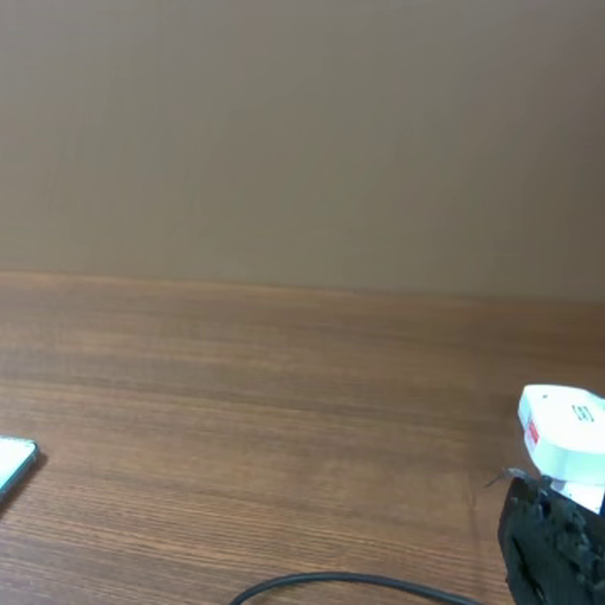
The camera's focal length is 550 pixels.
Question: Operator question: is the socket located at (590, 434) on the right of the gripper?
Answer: yes

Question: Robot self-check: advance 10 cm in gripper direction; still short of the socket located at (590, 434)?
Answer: yes

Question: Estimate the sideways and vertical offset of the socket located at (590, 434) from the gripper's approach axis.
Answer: right: 20.1 cm, down: 12.8 cm

